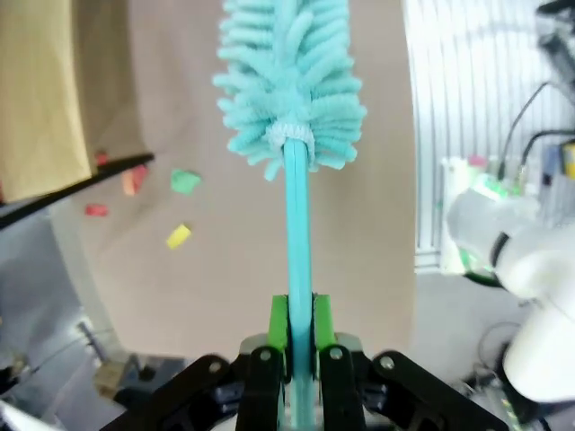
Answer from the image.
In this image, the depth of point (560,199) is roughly 57cm.
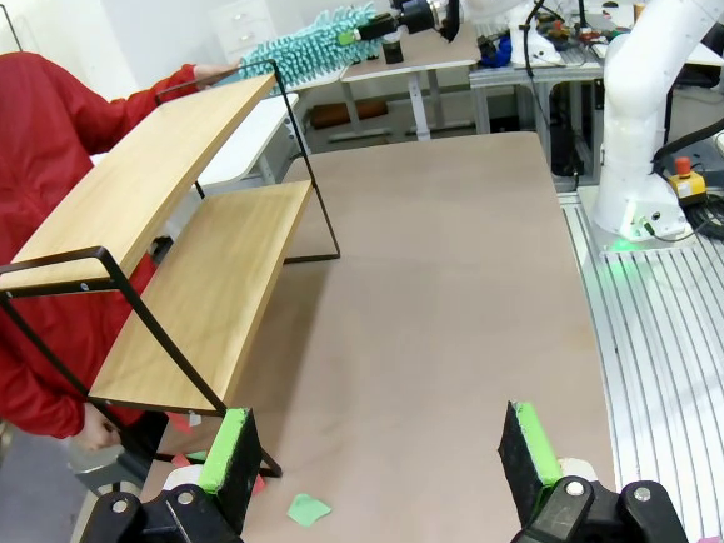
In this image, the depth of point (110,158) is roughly 49cm.
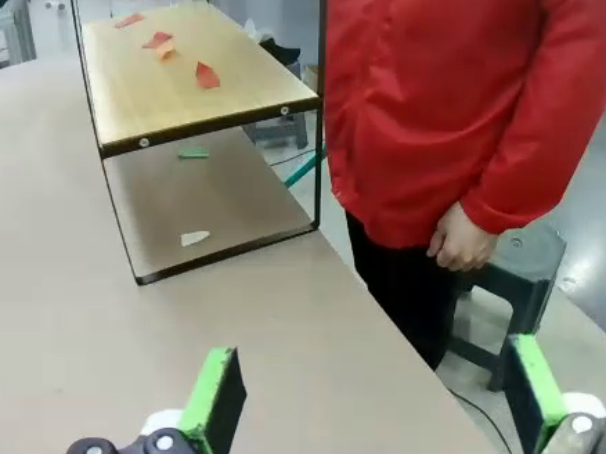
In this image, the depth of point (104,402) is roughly 39cm.
